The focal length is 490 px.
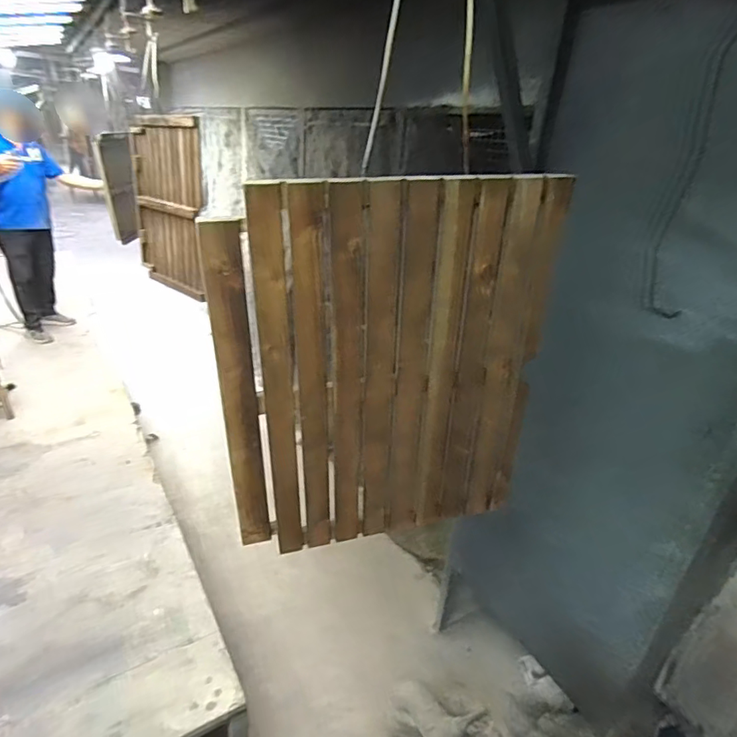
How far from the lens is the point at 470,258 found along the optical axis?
0.829 meters

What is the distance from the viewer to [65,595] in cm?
180.4

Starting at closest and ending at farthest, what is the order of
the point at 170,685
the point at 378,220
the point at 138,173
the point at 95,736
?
the point at 378,220
the point at 95,736
the point at 170,685
the point at 138,173

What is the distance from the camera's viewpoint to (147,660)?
5.196 feet

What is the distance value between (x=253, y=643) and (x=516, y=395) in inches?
71.10

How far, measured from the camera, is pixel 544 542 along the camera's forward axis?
166.6 centimetres

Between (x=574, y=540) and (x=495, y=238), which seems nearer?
(x=495, y=238)

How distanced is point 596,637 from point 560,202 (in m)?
1.419

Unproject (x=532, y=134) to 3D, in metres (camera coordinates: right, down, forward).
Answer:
(0.494, -0.704, 1.485)

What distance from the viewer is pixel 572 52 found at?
53.24 inches

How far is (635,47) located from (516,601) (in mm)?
1778

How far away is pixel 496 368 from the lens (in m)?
0.952

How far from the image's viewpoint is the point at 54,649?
5.298 ft

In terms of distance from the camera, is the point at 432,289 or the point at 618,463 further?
the point at 618,463

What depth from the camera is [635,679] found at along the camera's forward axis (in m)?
1.506

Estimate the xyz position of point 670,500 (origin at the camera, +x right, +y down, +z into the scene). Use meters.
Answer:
(0.807, 0.353, 1.317)

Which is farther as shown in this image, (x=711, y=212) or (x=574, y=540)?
(x=574, y=540)

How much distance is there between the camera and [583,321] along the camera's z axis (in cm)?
143.9

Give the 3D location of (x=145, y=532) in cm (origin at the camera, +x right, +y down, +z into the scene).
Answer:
(-94.9, 69.8, 210.4)

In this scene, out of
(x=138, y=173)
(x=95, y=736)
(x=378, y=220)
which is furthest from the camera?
(x=138, y=173)

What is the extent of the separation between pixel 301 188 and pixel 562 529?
140.1cm

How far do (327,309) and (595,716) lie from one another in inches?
69.94

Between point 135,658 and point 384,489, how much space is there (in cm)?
117.1
